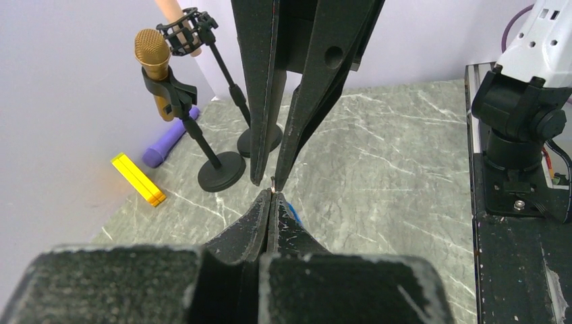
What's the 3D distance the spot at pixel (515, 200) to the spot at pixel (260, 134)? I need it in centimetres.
Around 39.8 cm

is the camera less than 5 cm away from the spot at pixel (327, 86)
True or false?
False

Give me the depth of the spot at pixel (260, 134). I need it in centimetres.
Around 15.1 cm

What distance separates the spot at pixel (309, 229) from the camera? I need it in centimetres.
Around 46.7 cm

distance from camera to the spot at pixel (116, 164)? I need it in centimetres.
Around 63.7 cm

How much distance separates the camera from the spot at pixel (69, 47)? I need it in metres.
Around 0.584 m

